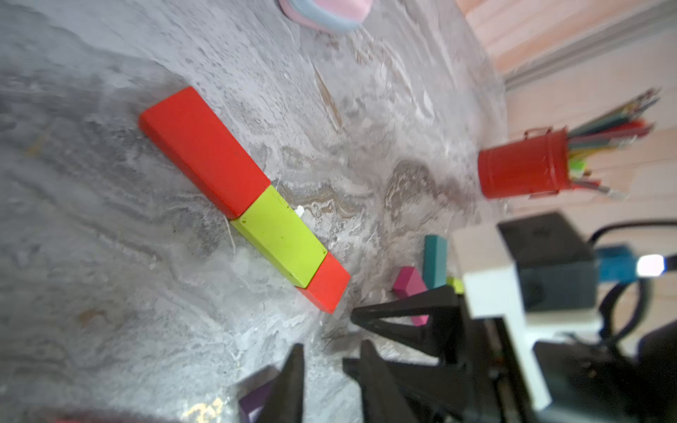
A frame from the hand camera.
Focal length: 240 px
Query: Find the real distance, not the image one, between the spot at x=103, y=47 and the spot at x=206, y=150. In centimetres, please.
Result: Around 5.9 cm.
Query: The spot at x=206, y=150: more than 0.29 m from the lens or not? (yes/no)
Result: no
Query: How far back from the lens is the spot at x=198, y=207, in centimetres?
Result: Estimated at 12.9 cm.
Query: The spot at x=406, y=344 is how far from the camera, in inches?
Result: Around 7.5 in.
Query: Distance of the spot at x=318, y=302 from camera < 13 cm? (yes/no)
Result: no
